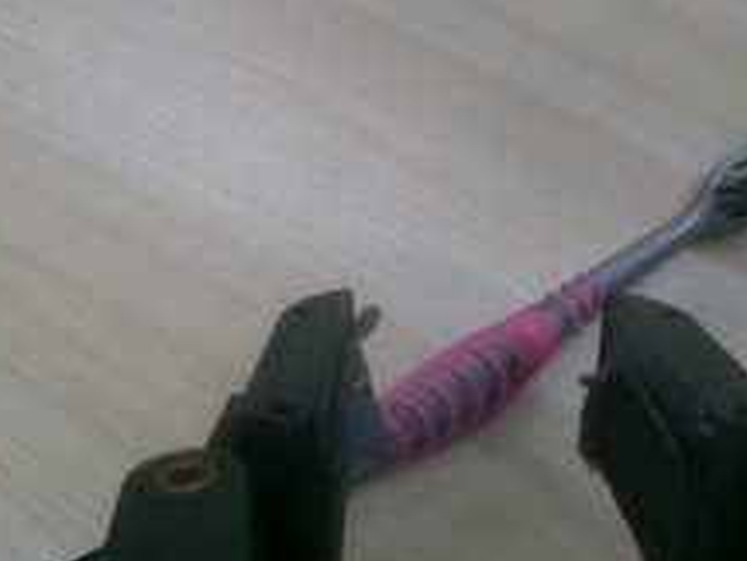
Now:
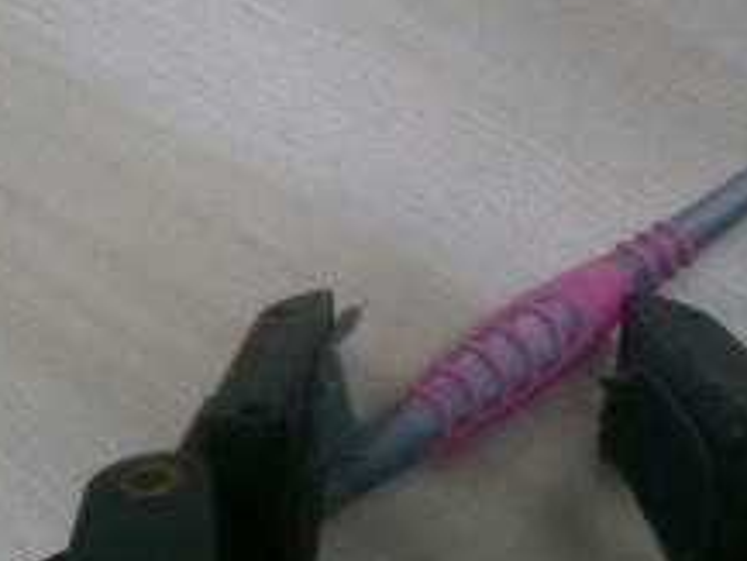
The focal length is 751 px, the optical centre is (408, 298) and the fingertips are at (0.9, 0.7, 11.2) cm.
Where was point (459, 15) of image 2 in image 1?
[399, 104]
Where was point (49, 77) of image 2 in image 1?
[57, 156]
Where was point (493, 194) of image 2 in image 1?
[430, 249]
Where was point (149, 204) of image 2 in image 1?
[139, 260]
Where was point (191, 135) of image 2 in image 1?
[175, 203]
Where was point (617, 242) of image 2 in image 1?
[542, 291]
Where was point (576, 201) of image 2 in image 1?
[500, 254]
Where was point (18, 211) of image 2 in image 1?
[26, 268]
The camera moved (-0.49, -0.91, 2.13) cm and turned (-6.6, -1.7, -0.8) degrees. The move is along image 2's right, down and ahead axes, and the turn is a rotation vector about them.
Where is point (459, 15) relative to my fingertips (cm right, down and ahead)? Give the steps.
In image 1: (399, 104)
Lens distortion: small
Without the rotation = (399, 104) rotated by (6.6, 1.7, 0.8) degrees = (425, 8)
Parallax in x = 425 - 459 = -34 px
Pixels from centre = 425 - 408 = 17 px
Depth = (focal length × move right - pixels from centre × move ahead) / parallax = (751 × (-0.49) - 17 × 2.13) / (-34) = (-367.99 - 36.21) / (-34) = -404.2 / (-34) = 11.9 cm
Right of the camera = (x - centre x) × depth / focal length = (459 - 408) × 11.9 / 751 = 0.8 cm
Down from the camera = (y - centre y) × depth / focal length = (15 - 298) × 11.9 / 751 = -4.5 cm
From the fingertips = (right, down, depth) - fingertips = (0.8, -4.5, 11.9) - (0.9, 0.7, 11.2) = (-0.1, -5.2, 0.7) cm
Would closing now pinch that exact spot? no
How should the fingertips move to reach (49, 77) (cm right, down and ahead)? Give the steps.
In image 1: (57, 156)
Lens distortion: small
Without the rotation = (57, 156) rotated by (6.6, 1.7, 0.8) degrees = (77, 62)
Parallax in x = 77 - 49 = 28 px
Pixels from centre = 77 - 408 = -331 px
Depth = (focal length × move right - pixels from centre × move ahead) / parallax = (751 × (-0.49) - (-331) × 2.13) / 28 = (-367.99 - (-705.03)) / 28 = 337.04 / 28 = 12.0 cm
Right of the camera = (x - centre x) × depth / focal length = (49 - 408) × 12.0 / 751 = -5.7 cm
Down from the camera = (y - centre y) × depth / focal length = (77 - 298) × 12.0 / 751 = -3.5 cm
From the fingertips = (right, down, depth) - fingertips = (-5.7, -3.5, 12.0) - (0.9, 0.7, 11.2) = (-6.6, -4.2, 0.8) cm
Would closing now pinch that exact spot? no
